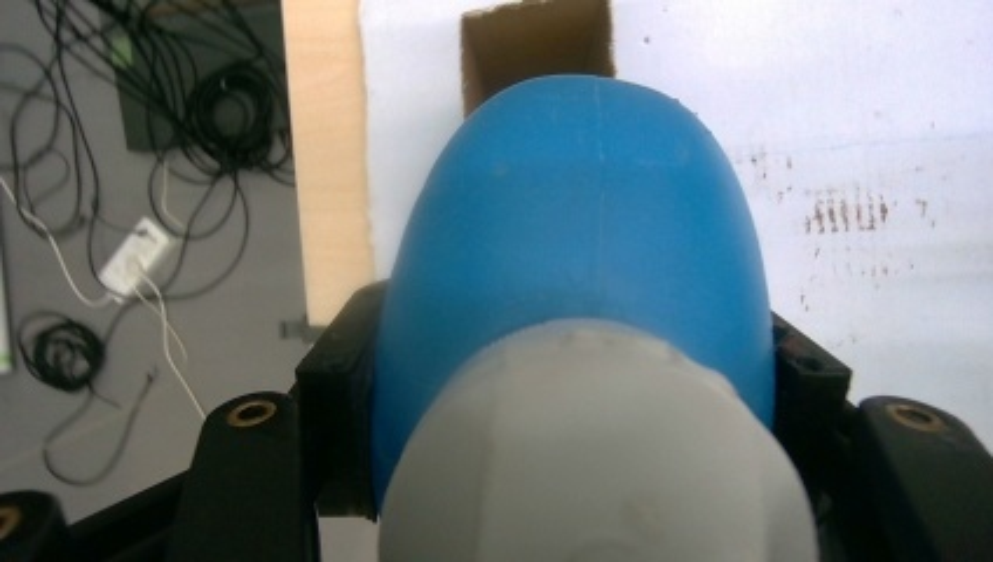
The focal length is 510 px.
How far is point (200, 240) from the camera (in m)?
1.248
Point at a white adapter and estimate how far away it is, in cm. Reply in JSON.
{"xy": [146, 247], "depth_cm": 126.7}
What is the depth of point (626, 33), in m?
0.475
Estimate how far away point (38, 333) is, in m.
1.326
